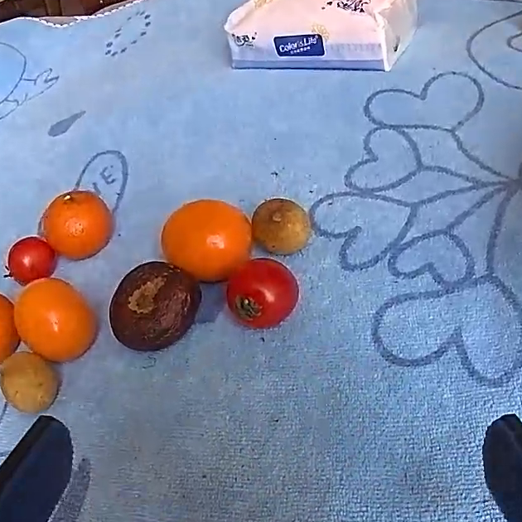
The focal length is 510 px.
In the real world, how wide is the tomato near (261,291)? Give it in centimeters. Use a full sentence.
To grasp the tomato near (261,291), the gripper must open about 2.9 cm.
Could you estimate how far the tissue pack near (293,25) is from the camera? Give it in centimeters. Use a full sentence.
The distance between the lens and the tissue pack near (293,25) is 32.4 cm.
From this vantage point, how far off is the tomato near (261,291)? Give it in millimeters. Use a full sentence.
The tomato near (261,291) lies at roughly 198 mm from the camera.
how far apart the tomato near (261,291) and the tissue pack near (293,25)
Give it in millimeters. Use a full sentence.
The tomato near (261,291) and the tissue pack near (293,25) sit about 221 mm from each other.
